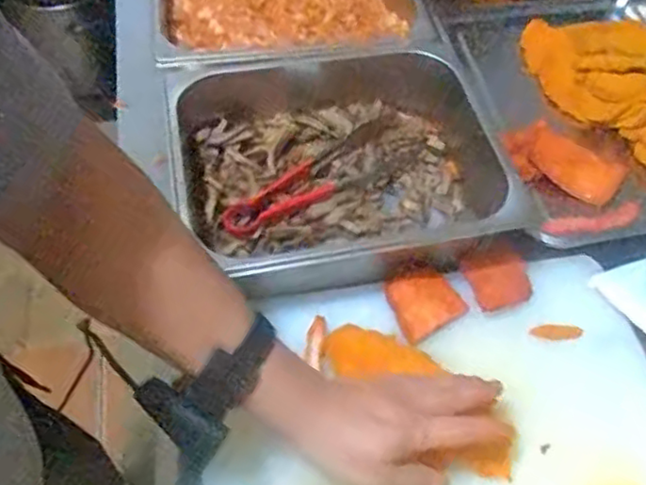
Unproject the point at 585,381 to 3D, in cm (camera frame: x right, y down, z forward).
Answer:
(23.6, 12.5, 58.8)

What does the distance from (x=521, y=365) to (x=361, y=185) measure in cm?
25.4

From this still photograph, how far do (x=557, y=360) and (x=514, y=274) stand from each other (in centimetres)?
9.2

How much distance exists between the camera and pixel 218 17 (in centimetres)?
80.2

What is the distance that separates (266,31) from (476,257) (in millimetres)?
385

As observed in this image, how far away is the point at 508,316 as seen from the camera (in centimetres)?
62.8

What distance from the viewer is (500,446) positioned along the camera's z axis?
0.531 metres

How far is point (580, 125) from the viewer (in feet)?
2.654

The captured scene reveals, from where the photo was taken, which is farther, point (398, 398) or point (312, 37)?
point (312, 37)

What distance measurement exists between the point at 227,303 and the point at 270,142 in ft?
1.101

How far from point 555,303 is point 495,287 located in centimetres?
5.9

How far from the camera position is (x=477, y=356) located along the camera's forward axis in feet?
1.975

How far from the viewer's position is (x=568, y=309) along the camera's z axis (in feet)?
2.071

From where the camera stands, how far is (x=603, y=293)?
2.119 ft

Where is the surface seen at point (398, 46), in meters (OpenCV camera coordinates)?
(0.086, -0.223, 0.729)

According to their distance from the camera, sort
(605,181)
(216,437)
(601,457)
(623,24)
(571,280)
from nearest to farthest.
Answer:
(216,437) < (601,457) < (571,280) < (605,181) < (623,24)

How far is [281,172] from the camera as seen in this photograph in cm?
70.8

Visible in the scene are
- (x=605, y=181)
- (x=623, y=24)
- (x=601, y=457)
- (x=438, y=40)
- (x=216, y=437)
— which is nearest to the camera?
(x=216, y=437)

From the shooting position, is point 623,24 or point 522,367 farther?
point 623,24

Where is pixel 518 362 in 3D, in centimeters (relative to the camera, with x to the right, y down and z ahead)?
(18.0, 11.0, 60.2)

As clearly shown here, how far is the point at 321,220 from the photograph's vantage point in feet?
2.193

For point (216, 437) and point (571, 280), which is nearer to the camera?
point (216, 437)

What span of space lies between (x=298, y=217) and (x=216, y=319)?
26.1cm
